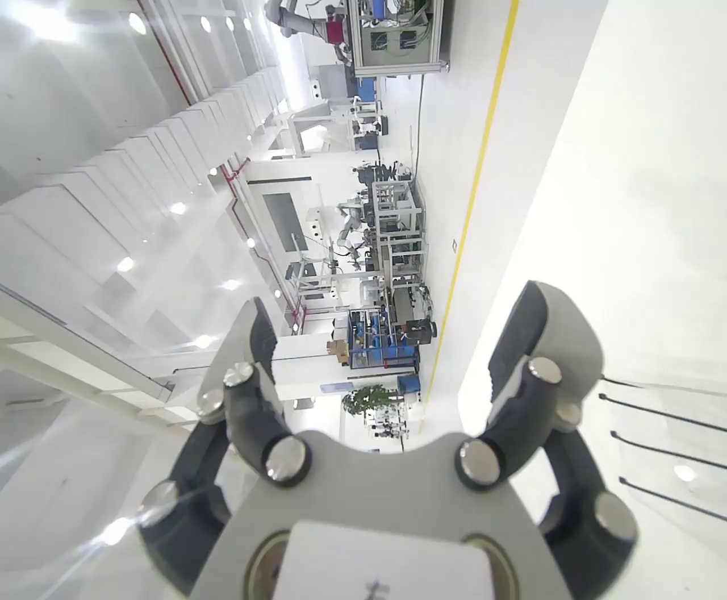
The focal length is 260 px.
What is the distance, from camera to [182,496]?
62mm

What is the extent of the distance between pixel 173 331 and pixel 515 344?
435.2cm

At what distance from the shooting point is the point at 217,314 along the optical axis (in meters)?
4.080

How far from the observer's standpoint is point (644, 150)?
0.203m

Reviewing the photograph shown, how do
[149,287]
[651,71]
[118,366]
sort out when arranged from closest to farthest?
[651,71], [118,366], [149,287]

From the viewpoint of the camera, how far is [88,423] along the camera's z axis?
255.5cm

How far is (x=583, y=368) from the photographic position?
7.6 centimetres

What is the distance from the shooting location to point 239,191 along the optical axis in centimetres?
481.6

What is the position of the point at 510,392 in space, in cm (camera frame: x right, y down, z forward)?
(3.6, 3.2, 7.3)

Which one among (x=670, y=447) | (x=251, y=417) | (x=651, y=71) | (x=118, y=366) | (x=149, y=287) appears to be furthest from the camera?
(x=149, y=287)

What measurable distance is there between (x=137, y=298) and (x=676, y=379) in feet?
13.230

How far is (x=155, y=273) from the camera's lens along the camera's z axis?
121.24 inches

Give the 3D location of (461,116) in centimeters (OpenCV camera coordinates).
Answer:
(61.1, -131.6, 202.9)

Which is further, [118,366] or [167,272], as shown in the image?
[167,272]

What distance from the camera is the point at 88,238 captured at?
2284 mm

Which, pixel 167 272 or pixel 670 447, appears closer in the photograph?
pixel 670 447

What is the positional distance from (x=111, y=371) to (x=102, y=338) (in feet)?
1.231

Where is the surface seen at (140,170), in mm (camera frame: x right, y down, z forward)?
(-2675, -1198, 2766)

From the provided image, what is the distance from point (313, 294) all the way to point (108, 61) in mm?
4456

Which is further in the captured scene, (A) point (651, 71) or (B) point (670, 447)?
(B) point (670, 447)

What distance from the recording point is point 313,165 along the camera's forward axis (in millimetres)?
5194

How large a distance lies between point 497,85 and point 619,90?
5.721ft

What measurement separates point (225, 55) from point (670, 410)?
671.3 cm
